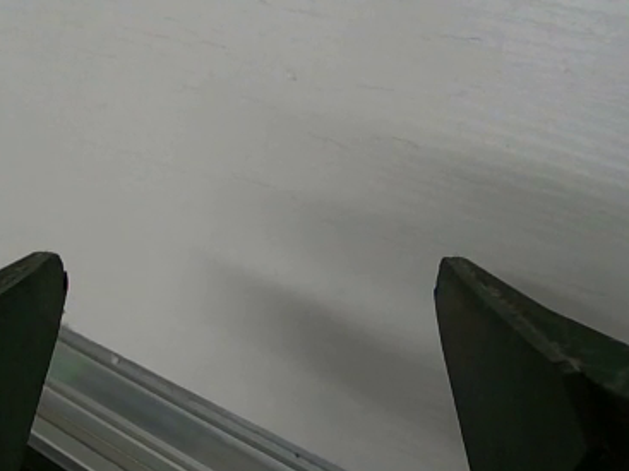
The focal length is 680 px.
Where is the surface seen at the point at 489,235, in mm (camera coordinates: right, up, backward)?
(51, 0, -201)

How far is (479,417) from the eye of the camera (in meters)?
0.124

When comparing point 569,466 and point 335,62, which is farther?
point 335,62

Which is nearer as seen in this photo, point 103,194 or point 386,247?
point 386,247

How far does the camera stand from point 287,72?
21.8 centimetres

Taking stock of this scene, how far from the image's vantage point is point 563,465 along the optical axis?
89 millimetres

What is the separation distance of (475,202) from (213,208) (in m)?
0.095

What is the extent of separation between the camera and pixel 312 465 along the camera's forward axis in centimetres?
25.3

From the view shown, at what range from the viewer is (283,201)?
231 millimetres

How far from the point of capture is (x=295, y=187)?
0.227 metres

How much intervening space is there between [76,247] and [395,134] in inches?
6.01

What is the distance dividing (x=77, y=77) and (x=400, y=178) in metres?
0.139

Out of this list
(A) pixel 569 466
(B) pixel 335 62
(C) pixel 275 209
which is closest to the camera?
(A) pixel 569 466

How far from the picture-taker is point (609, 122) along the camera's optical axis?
0.588 feet

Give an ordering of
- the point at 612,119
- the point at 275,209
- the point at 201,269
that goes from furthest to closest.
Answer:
the point at 201,269 > the point at 275,209 > the point at 612,119

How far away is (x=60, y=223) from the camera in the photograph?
0.935 ft

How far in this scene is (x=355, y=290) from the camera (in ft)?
0.742

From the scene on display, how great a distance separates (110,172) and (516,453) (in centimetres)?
20.3

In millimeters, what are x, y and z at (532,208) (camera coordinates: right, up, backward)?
(61, 8, -194)

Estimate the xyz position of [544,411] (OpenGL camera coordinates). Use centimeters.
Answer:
(3.1, -2.4, -9.4)

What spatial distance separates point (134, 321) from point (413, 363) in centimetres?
12.0

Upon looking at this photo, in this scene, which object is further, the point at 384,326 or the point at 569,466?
the point at 384,326

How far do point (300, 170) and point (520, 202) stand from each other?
0.071 meters
